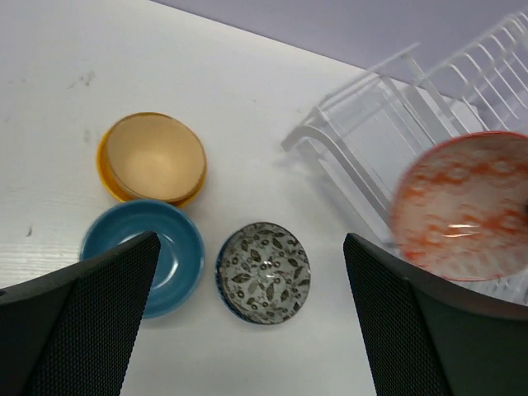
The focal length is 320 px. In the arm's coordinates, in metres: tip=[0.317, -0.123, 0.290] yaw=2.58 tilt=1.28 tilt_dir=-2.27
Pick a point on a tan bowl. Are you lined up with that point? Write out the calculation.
Tan bowl: at (157, 156)
Where the gripper would land, going straight down: (171, 285)
Offset right in the picture ≈ -0.032 m
Offset up in the picture ≈ 0.163 m
Picture right, in the arm's axes = (cos(yaw), sin(yaw)) = (cos(2.58), sin(2.58)) = (-0.846, 0.533)
Picture up, in the arm's axes = (-sin(yaw), cos(yaw)) = (-0.533, -0.846)
Move = offset right * picture right + offset up * picture up = -0.032 * (-0.846, 0.533) + 0.163 * (-0.533, -0.846) = (-0.060, -0.155) m
New position = tip + move = (0.317, -0.123) + (-0.060, -0.155) = (0.257, -0.278) m
Length of the move = sqrt((-0.060)^2 + (-0.155)^2) = 0.166 m
Lined up (within 0.02 m)? 0.166 >= 0.02, so no
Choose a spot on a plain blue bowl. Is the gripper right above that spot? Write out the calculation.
Plain blue bowl: at (180, 261)
Where the gripper would land, going straight down: (171, 285)
Offset right in the picture ≈ 0.006 m
Offset up in the picture ≈ 0.026 m
Picture right, in the arm's axes = (cos(yaw), sin(yaw)) = (cos(2.58), sin(2.58)) = (-0.846, 0.533)
Picture up, in the arm's axes = (-sin(yaw), cos(yaw)) = (-0.533, -0.846)
Move = offset right * picture right + offset up * picture up = 0.006 * (-0.846, 0.533) + 0.026 * (-0.533, -0.846) = (-0.019, -0.019) m
New position = tip + move = (0.317, -0.123) + (-0.019, -0.019) = (0.298, -0.142) m
Length of the move = sqrt((-0.019)^2 + (-0.019)^2) = 0.027 m
Lined up (within 0.02 m)? 0.027 >= 0.02, so no
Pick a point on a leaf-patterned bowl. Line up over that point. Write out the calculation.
Leaf-patterned bowl: at (262, 267)
Where the gripper would land, going straight down: (171, 285)
Offset right in the picture ≈ 0.117 m
Offset up in the picture ≈ 0.032 m
Picture right, in the arm's axes = (cos(yaw), sin(yaw)) = (cos(2.58), sin(2.58)) = (-0.846, 0.533)
Picture up, in the arm's axes = (-sin(yaw), cos(yaw)) = (-0.533, -0.846)
Move = offset right * picture right + offset up * picture up = 0.117 * (-0.846, 0.533) + 0.032 * (-0.533, -0.846) = (-0.116, 0.035) m
New position = tip + move = (0.317, -0.123) + (-0.116, 0.035) = (0.201, -0.088) m
Length of the move = sqrt((-0.116)^2 + 0.035^2) = 0.121 m
Lined up already (within 0.02 m)? 0.121 >= 0.02, so no
